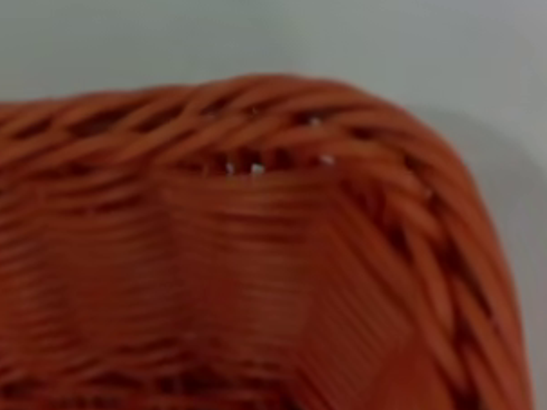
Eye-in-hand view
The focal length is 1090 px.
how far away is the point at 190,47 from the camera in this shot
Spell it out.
twenty-eight centimetres
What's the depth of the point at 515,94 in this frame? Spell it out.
twenty-seven centimetres
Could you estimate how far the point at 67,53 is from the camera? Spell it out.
twenty-nine centimetres
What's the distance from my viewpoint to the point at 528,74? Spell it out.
twenty-seven centimetres
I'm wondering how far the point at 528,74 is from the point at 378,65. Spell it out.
four centimetres
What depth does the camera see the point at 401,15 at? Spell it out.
twenty-eight centimetres
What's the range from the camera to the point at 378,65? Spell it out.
twenty-eight centimetres
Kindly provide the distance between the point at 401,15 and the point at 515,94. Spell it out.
three centimetres
